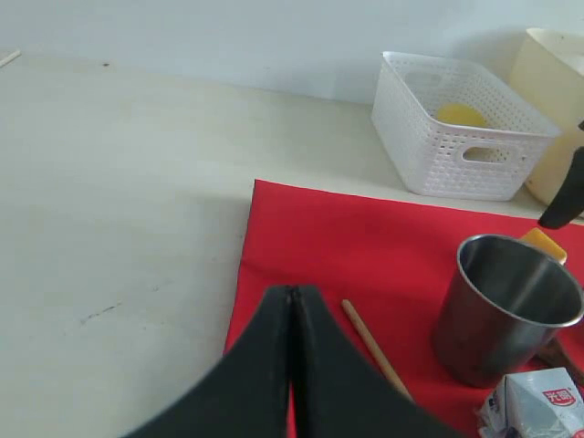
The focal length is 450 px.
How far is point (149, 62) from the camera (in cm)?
64.9
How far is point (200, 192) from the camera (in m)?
0.441
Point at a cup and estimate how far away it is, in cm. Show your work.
Pixel: (512, 296)
Edges: (434, 349), (551, 257)
Size in pixels = √((551 − 434)² + (349 − 257)²) = 149 px
True size ≈ 9.9 cm
Depth = focal length × true size / size in pixels = 450 × 9.9 / 149 = 29.9 cm
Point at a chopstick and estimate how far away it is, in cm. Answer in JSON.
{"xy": [353, 317], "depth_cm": 33.0}
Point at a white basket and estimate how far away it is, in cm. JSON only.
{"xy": [441, 159], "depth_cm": 45.9}
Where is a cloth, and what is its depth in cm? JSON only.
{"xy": [376, 253], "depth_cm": 38.8}
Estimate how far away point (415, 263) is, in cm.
38.9
